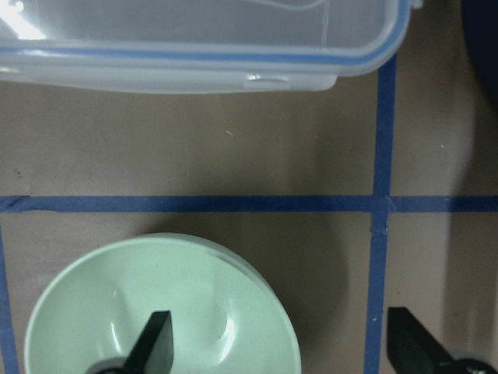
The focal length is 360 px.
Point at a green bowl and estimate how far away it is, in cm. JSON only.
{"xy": [232, 327], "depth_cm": 22.3}
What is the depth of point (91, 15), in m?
0.199
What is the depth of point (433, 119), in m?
0.205
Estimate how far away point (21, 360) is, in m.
0.239
